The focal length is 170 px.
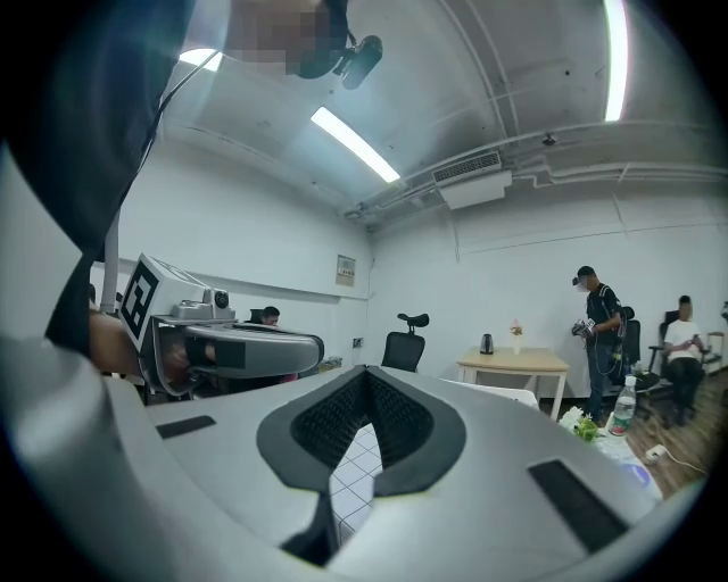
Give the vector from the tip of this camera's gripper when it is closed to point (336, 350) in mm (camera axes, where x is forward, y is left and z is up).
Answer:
(2831, 577, -1121)

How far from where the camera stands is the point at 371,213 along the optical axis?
3094 mm

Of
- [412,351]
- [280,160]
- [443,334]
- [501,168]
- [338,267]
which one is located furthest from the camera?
[338,267]

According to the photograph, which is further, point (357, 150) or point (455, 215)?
point (455, 215)

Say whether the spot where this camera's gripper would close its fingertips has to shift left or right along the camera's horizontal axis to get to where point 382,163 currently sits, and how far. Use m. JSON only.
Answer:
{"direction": "right", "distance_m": 0.169}

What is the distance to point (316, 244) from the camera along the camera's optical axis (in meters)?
2.735

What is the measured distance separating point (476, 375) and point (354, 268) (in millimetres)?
2761

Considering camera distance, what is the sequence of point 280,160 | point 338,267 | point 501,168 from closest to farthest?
point 501,168 < point 280,160 < point 338,267

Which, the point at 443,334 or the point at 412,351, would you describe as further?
the point at 443,334

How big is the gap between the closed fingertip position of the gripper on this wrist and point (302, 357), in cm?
4.0

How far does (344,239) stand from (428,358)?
2598 mm

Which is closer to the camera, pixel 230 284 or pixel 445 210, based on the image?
pixel 230 284

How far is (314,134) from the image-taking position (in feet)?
5.475

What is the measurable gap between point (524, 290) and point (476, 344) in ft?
3.279

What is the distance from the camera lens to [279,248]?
2240 mm

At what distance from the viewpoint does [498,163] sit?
1.427 metres

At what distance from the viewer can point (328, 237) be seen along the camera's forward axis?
9.560 ft

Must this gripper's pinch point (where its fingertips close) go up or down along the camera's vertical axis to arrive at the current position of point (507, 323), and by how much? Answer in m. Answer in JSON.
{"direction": "down", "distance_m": 0.451}

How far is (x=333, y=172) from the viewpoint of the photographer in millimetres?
2300

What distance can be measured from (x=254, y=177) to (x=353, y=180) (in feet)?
4.892

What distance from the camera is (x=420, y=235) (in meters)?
2.958

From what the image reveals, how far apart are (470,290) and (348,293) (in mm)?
2083

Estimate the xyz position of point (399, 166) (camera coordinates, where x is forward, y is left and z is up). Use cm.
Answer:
(231.7, -48.4, 184.9)

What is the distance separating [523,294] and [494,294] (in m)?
0.401

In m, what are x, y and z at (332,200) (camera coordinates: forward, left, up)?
(2.841, 0.641, 1.523)

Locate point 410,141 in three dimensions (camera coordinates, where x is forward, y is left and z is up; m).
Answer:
(1.874, -0.560, 1.952)

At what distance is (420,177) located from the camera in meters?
2.387
